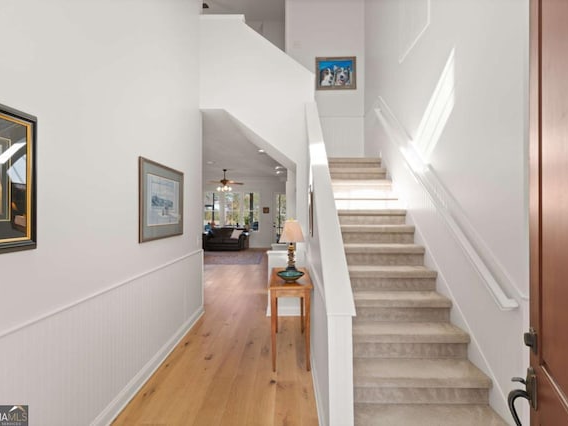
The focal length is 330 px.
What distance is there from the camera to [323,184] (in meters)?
2.46

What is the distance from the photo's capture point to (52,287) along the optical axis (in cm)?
173

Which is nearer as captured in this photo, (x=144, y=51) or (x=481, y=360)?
(x=481, y=360)

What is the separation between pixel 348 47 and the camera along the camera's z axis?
232 inches

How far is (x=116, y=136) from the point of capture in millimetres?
2331

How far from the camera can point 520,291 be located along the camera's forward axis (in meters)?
1.81

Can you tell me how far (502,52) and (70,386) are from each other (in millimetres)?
3102

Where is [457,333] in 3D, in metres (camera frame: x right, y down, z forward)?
(1.22, 0.85, 2.34)

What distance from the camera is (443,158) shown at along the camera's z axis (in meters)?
2.73

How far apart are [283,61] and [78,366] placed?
400 centimetres

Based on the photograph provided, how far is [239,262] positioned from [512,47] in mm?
7736

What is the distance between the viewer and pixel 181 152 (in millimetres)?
3663

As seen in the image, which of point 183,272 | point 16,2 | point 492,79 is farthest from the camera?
point 183,272

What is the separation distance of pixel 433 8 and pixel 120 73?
2.69 metres

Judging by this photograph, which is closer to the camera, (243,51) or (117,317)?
(117,317)

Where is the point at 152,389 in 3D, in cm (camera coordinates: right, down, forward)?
(-103, 138, 261)

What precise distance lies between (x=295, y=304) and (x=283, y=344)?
895 mm

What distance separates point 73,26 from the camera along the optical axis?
1875mm

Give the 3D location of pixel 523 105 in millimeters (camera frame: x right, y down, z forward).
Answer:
(1260, -565, 1746)

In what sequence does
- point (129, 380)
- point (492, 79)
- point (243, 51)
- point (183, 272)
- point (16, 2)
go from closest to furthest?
point (16, 2) < point (492, 79) < point (129, 380) < point (183, 272) < point (243, 51)

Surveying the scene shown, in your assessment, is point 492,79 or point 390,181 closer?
point 492,79

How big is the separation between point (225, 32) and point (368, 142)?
8.80 ft

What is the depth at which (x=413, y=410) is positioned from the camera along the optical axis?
2.05 m
